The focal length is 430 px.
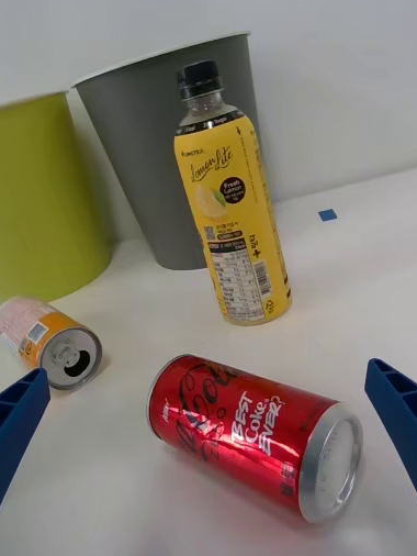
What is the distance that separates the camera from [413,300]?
1.103ft

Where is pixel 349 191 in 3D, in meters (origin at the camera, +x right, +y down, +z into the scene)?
(0.201, -0.123, 0.605)

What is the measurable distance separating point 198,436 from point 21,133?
39.3 centimetres

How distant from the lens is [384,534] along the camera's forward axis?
0.629ft

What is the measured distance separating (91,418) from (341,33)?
0.548m

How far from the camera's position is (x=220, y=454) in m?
0.211

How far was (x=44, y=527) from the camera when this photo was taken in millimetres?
242

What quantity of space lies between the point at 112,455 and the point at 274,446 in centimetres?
13.0

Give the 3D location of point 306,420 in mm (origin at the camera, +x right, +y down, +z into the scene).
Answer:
(42, 61, 189)

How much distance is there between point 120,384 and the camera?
343 millimetres

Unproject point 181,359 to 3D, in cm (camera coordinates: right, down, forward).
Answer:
(-1.6, 4.7, 25.4)

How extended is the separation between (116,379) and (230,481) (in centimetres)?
14.3

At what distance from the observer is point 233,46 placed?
16.36 inches

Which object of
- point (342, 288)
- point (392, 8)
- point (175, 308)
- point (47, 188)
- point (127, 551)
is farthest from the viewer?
point (392, 8)

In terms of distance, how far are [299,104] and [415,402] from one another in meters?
0.548

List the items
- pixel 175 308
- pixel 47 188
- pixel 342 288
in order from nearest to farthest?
pixel 342 288 < pixel 175 308 < pixel 47 188

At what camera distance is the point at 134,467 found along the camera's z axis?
10.35 inches

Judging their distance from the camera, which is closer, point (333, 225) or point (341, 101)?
point (333, 225)

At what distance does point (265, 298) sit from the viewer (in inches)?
13.81

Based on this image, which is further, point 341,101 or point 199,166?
point 341,101

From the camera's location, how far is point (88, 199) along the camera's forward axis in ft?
1.840

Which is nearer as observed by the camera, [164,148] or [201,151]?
[201,151]

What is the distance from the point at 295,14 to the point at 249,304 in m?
0.414
